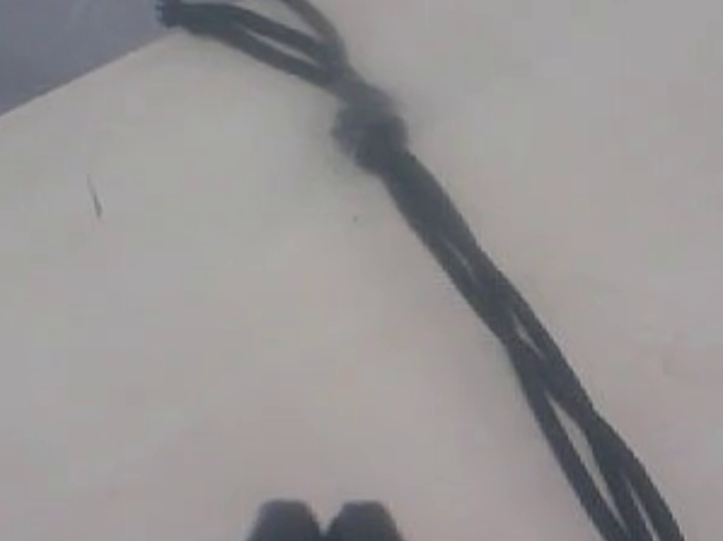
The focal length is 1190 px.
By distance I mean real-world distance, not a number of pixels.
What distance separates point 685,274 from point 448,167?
112 mm

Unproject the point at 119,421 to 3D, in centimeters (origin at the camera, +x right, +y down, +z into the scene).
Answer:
(-9.4, 5.9, 45.9)

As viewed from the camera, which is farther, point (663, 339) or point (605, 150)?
point (605, 150)

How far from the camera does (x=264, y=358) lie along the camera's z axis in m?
0.469

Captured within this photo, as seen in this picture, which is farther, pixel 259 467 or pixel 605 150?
pixel 605 150

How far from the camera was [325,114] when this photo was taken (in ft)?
1.813

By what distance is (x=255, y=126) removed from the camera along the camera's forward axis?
55.4cm

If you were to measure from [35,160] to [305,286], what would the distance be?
0.521ft

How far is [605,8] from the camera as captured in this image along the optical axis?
0.562m

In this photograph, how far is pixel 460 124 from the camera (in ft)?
1.738

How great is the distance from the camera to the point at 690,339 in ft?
1.444

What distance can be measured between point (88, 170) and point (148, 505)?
0.602ft

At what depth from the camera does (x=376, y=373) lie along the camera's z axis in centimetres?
45.7

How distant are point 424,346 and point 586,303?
0.064 meters

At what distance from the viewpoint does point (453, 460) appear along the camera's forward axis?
0.428m

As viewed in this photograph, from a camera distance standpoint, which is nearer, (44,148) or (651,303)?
(651,303)

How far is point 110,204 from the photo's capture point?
1.757 ft

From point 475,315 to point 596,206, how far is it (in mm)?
70

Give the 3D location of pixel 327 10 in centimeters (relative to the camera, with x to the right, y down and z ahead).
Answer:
(-1.7, -12.9, 59.3)

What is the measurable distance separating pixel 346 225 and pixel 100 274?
10.8cm

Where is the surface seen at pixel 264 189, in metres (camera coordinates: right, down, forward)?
(-0.043, -0.036, 0.528)
